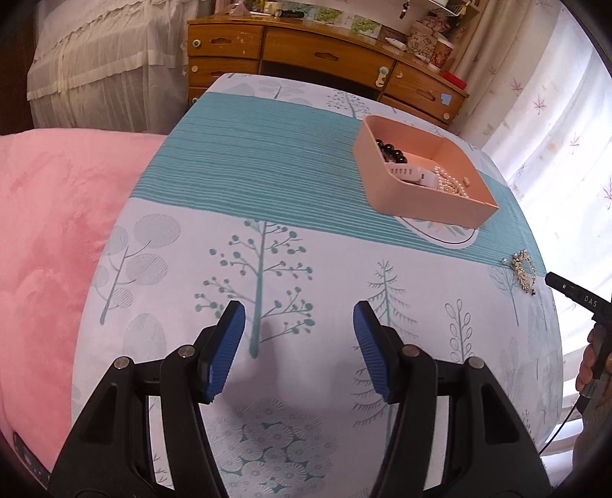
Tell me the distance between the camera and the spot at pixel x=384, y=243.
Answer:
Approx. 20.6 cm
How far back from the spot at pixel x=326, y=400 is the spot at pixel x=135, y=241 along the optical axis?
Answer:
Approx. 2.8 cm
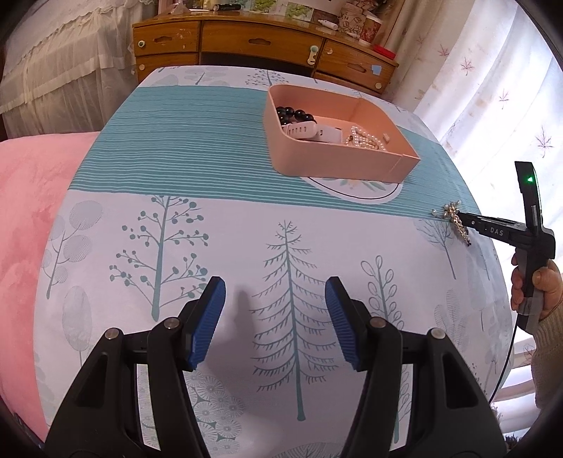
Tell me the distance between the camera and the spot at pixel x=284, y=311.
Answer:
Approx. 14.7 cm
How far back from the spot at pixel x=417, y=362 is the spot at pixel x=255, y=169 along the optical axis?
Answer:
Approx. 15.2 cm
